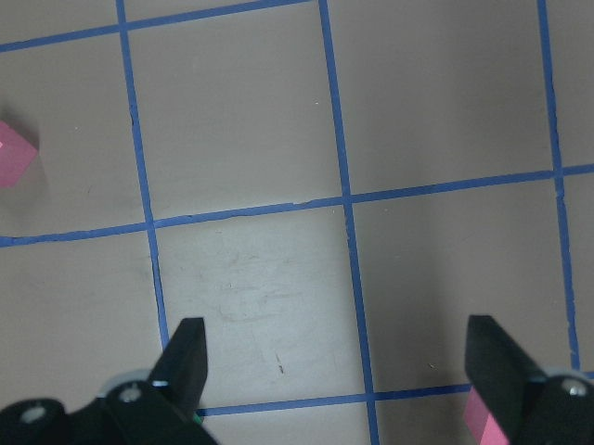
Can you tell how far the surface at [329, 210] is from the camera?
Approx. 50.8cm
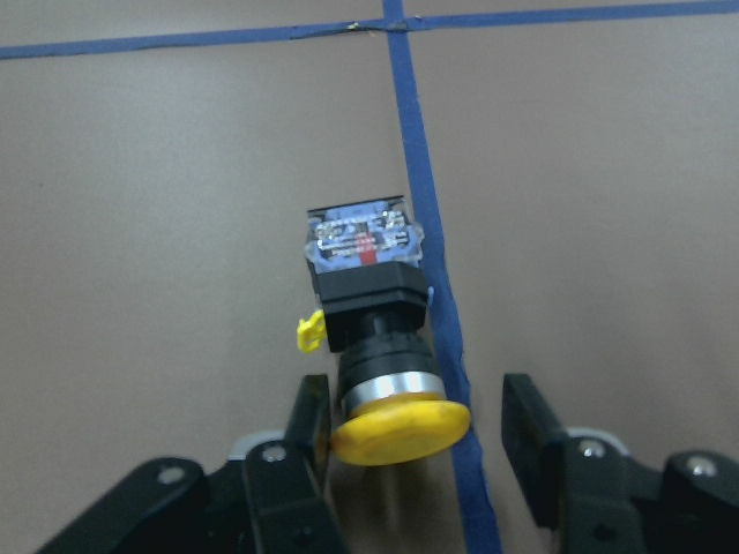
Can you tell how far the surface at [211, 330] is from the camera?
Approx. 18.6cm
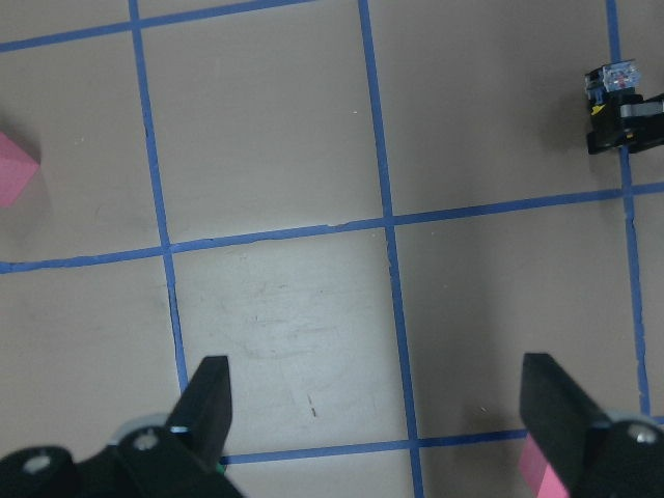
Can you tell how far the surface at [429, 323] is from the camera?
Approx. 49.9cm
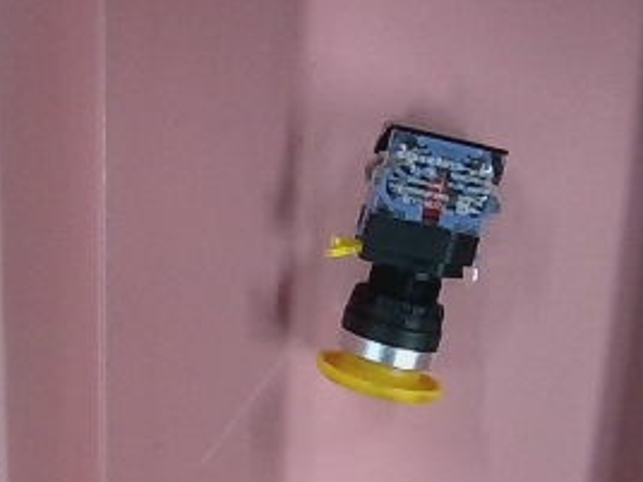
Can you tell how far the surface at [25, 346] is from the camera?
Approx. 25.9cm
